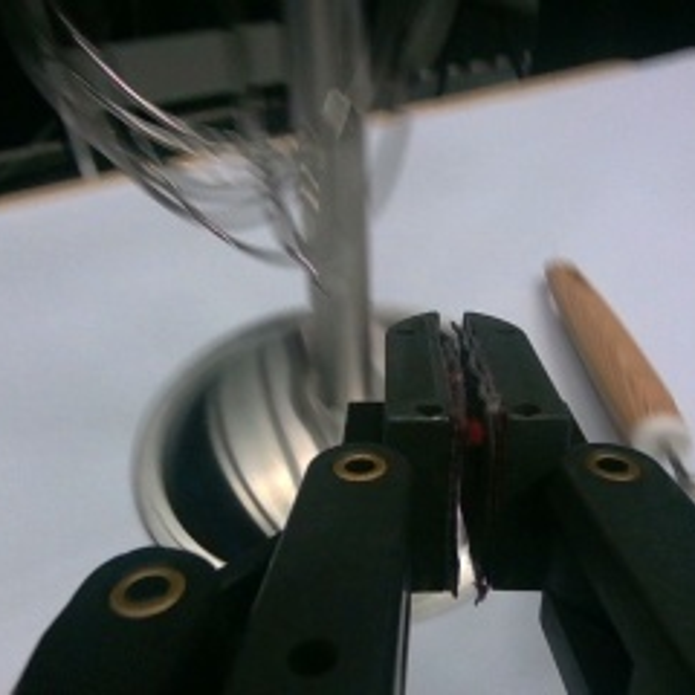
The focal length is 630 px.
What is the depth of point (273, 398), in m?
0.232
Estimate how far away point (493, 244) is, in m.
0.328
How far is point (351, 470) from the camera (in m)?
0.074
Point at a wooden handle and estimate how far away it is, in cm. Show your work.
Pixel: (632, 389)
Edges: (588, 376), (638, 347)
Apparent span = √((638 − 588)² + (376 − 347)²) = 58 px
True span ≈ 2.1 cm
Distance from the camera = focal length × true span / apparent span = 630 × 2.1 / 58 = 22.8 cm
